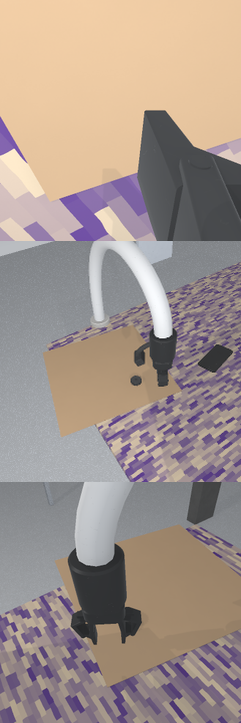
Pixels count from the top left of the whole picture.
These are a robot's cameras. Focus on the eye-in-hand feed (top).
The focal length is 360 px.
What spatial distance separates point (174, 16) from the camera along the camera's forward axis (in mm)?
147

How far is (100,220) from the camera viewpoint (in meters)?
0.195

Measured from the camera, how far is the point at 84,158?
0.567 ft

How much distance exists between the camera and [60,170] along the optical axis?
0.174 meters

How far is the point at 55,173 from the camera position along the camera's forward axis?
0.175 meters

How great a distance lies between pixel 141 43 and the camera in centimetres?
15.0

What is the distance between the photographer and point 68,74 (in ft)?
0.494

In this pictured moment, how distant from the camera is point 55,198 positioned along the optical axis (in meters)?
0.183

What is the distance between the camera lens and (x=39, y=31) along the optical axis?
14.0 centimetres
